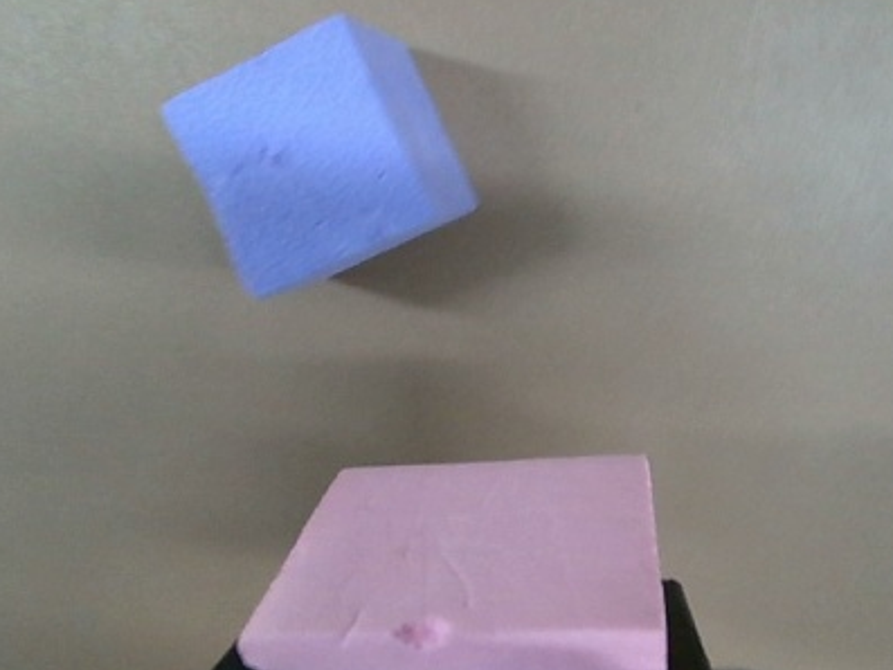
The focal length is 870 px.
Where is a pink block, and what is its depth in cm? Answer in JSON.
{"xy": [453, 641], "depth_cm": 11.5}
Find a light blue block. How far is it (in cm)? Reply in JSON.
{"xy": [318, 149], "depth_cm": 22.5}
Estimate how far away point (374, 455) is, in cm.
30.0
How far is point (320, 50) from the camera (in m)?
0.220
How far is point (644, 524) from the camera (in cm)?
13.9
